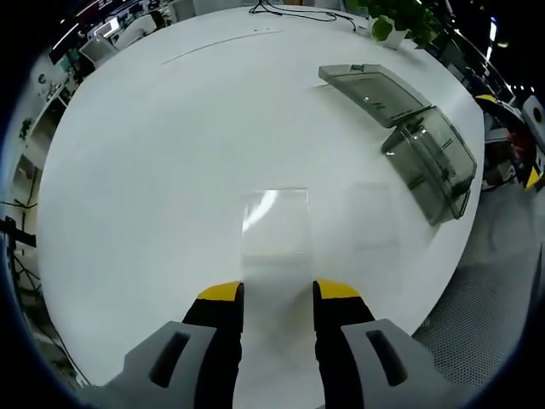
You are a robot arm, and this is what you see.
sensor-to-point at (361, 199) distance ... 0.15 m
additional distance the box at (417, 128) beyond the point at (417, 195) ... 0.04 m
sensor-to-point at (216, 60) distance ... 0.22 m
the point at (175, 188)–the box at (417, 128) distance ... 0.32 m
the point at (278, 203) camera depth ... 0.14 m
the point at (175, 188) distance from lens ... 0.14 m
